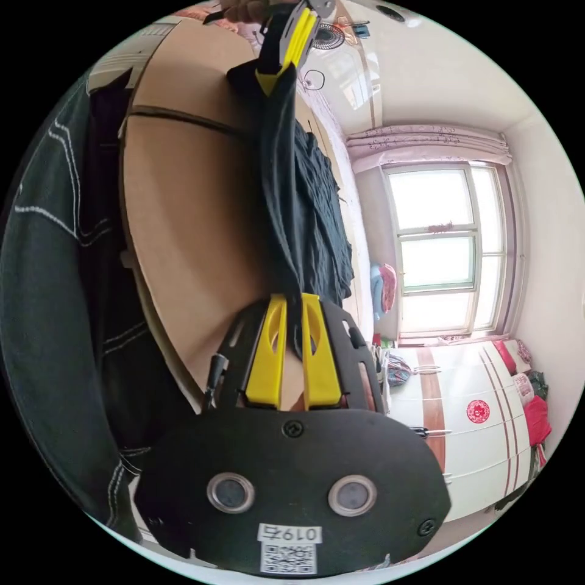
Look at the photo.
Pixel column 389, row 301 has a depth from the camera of 2.59 m.
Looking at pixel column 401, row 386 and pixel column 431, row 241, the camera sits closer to pixel column 401, row 386.
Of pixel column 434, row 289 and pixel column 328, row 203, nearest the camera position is pixel column 328, row 203.
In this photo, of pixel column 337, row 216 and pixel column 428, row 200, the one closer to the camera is pixel column 337, row 216.
